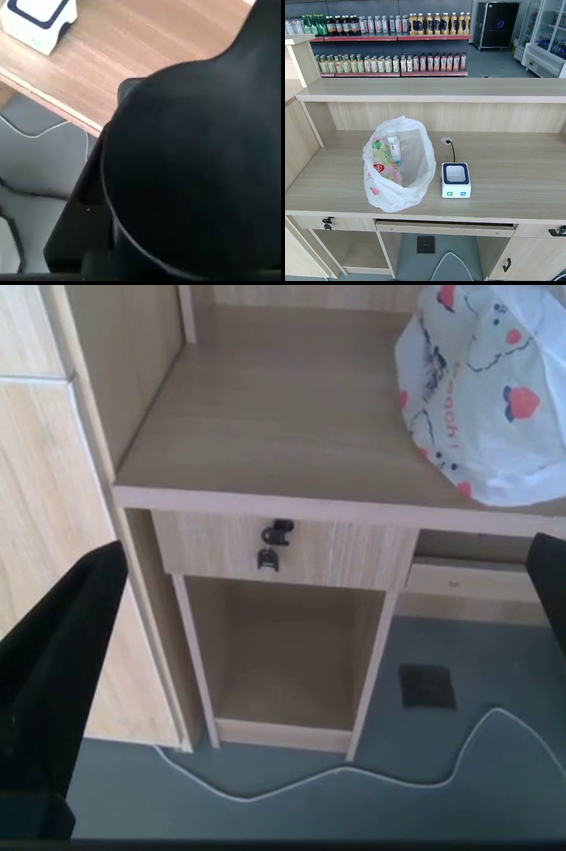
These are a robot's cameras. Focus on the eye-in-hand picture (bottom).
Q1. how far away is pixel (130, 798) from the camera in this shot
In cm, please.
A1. Somewhere near 94.5 centimeters.

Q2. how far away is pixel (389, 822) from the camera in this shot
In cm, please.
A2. Somewhere near 94.1 centimeters.

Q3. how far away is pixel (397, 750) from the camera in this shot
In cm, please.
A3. Somewhere near 102.0 centimeters.

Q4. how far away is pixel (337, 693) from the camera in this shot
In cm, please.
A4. Somewhere near 97.1 centimeters.

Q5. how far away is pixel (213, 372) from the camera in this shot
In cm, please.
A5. Somewhere near 66.2 centimeters.

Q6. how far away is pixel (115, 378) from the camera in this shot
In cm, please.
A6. Somewhere near 51.1 centimeters.

